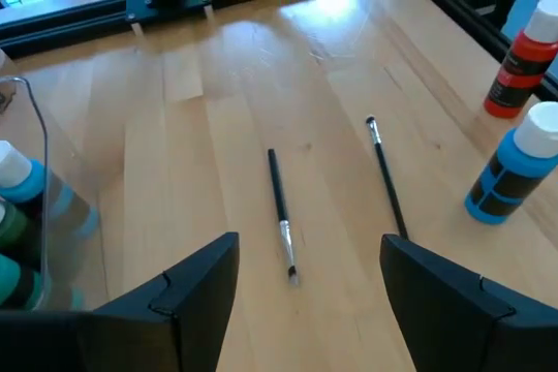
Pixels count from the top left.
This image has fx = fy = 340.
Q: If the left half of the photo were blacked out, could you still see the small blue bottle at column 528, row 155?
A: yes
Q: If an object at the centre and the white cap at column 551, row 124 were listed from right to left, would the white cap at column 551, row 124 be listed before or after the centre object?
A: before
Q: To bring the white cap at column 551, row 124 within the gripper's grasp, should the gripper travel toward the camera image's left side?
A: no
